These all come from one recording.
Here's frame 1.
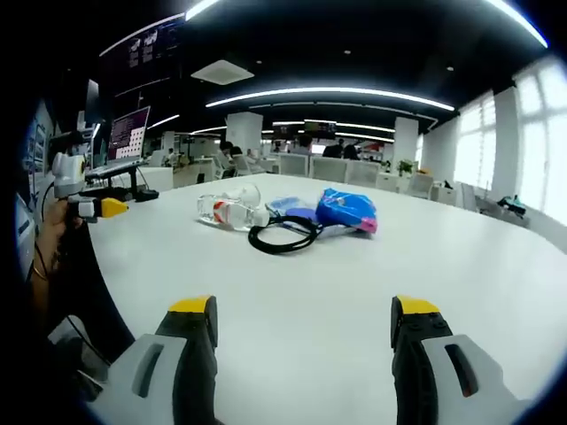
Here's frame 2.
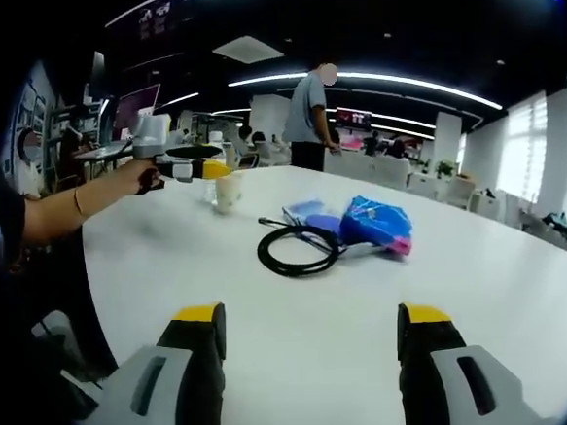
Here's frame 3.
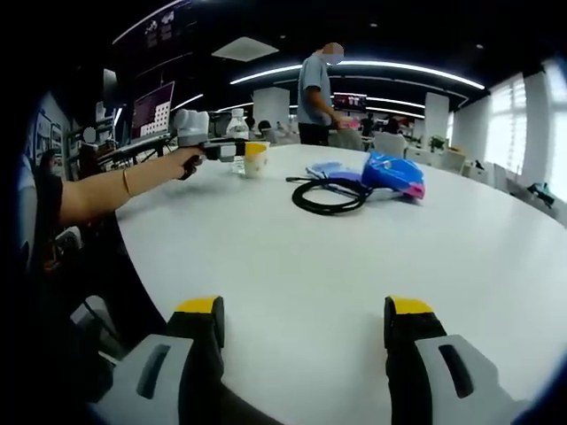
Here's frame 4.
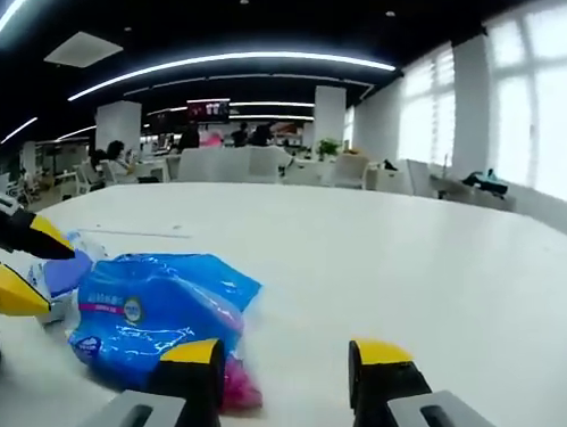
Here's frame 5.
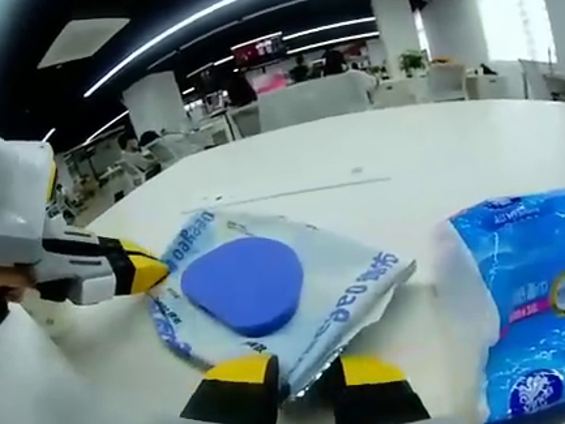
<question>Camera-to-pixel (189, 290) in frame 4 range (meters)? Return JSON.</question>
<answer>{"value_m": 0.13}</answer>
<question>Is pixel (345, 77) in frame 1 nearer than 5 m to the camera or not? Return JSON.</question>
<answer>{"value": true}</answer>
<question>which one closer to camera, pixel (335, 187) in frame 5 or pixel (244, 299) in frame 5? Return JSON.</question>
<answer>{"value": "pixel (244, 299) in frame 5"}</answer>
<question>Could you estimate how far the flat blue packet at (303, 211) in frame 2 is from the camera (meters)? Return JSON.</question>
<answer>{"value_m": 0.46}</answer>
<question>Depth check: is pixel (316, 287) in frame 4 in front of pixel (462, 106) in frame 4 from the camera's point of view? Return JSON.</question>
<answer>{"value": true}</answer>
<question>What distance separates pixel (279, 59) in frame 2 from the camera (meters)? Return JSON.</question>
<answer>{"value_m": 3.55}</answer>
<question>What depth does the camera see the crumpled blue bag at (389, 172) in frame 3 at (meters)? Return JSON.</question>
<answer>{"value_m": 0.33}</answer>
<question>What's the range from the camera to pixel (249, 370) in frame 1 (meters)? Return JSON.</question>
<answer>{"value_m": 0.11}</answer>
